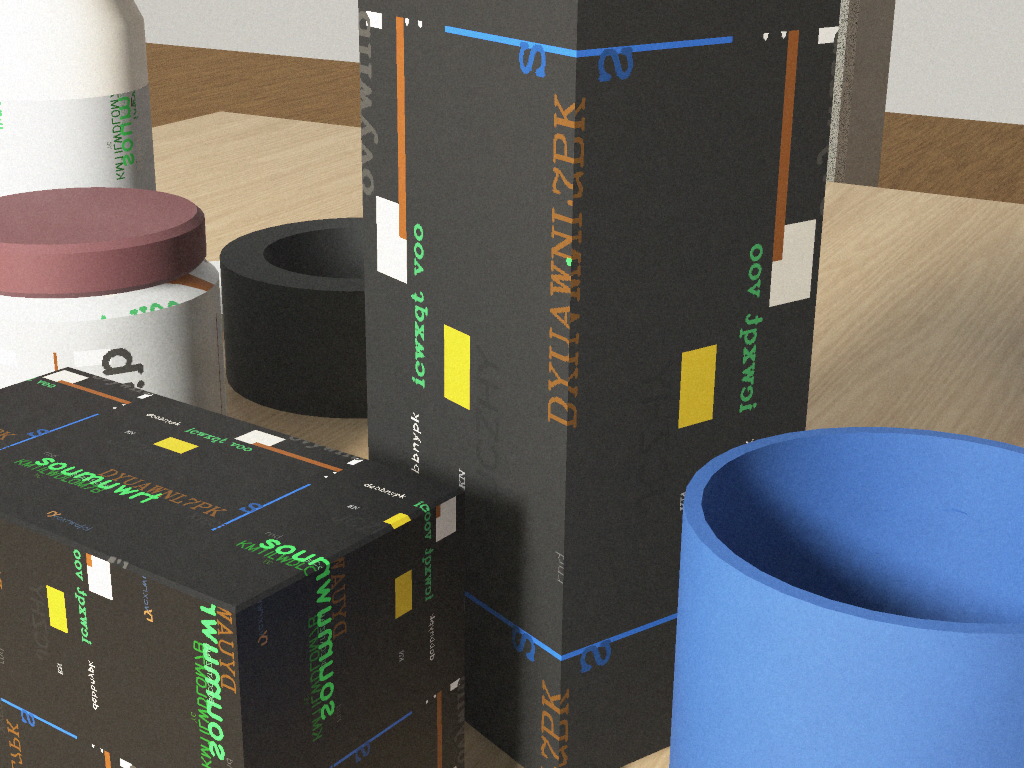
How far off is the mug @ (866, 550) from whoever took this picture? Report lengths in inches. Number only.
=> 11.8
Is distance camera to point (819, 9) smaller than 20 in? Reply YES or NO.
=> YES
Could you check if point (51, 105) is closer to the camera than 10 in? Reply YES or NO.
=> NO
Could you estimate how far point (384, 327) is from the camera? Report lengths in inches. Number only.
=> 14.2
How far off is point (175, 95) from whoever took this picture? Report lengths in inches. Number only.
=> 200.0
